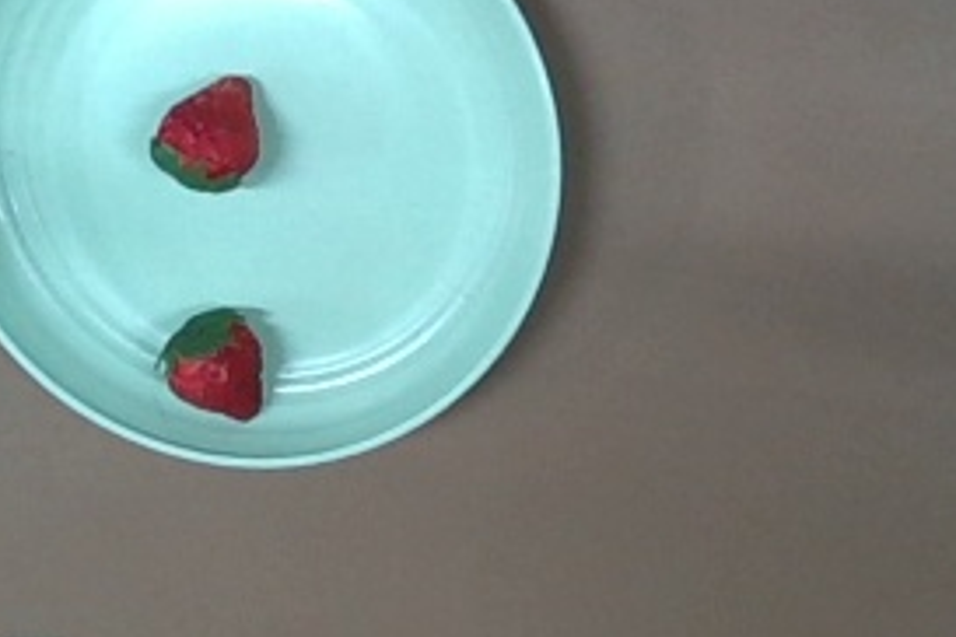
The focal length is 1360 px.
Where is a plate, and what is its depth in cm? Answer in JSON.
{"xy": [379, 246], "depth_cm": 44.0}
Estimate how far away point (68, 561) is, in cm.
48.0
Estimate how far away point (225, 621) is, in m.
0.482
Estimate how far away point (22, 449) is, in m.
0.470
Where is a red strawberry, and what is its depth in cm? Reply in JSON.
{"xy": [208, 134], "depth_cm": 40.9}
